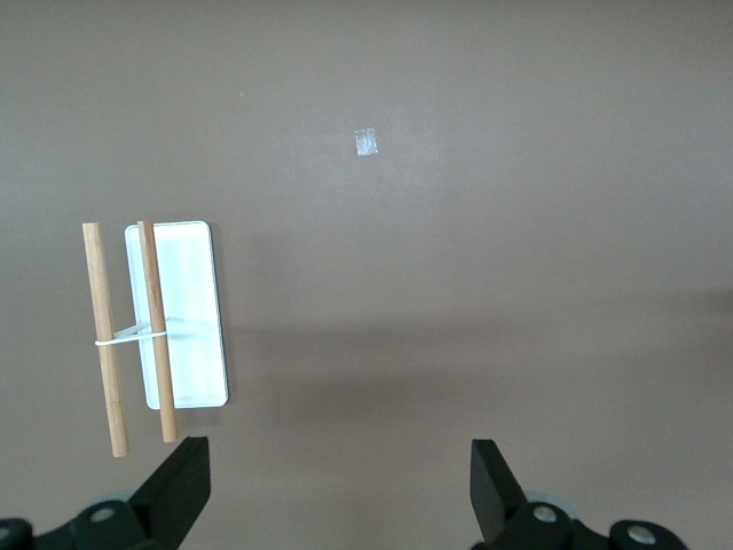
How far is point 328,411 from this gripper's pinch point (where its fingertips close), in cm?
43.2

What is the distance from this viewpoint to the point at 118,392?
1.498ft

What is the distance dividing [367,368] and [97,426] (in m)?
0.371

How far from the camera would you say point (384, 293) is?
558 mm

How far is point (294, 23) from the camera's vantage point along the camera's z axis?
52.2 cm

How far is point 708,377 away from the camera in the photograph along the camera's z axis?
56.1 centimetres

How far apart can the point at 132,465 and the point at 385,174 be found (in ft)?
1.682

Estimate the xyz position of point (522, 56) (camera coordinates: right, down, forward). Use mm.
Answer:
(180, -263, 520)

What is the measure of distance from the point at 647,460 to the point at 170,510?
0.642m

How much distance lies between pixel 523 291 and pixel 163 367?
42.8 cm

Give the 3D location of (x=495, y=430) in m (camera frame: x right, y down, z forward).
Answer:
(0.163, 0.196, 0.576)

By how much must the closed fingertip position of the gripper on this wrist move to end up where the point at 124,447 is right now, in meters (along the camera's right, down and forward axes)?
(-0.251, 0.116, 0.304)

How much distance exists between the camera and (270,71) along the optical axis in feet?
1.736

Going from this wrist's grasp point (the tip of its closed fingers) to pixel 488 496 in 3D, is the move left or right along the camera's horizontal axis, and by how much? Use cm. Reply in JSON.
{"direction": "right", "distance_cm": 4.4}

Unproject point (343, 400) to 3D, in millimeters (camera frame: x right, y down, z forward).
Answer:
(-35, 156, 577)

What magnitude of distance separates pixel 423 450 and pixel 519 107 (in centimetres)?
44.8

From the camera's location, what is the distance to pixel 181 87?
0.534 metres

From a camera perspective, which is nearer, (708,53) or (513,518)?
(513,518)

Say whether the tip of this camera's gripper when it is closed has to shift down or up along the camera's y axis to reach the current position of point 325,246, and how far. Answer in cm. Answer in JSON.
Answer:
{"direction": "up", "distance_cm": 10.3}

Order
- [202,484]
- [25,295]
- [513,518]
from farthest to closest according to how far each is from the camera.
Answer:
[25,295] → [202,484] → [513,518]

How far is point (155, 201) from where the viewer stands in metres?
0.551

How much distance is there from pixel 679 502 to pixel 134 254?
0.778 m

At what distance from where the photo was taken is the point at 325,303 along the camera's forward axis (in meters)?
0.562

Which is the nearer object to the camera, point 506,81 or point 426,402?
point 506,81

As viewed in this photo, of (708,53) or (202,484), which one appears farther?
(708,53)

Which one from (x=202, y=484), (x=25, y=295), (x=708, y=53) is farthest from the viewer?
(x=25, y=295)

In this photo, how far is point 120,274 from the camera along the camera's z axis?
0.563 metres
